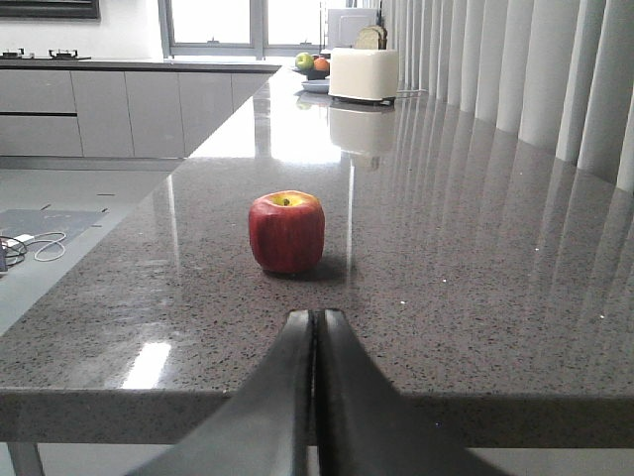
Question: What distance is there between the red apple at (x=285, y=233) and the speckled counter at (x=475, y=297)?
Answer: 163 millimeters.

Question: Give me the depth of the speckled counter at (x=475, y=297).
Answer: 396 millimeters.

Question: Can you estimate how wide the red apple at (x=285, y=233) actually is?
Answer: 65 millimeters.

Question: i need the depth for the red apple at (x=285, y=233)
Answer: 411 millimeters.

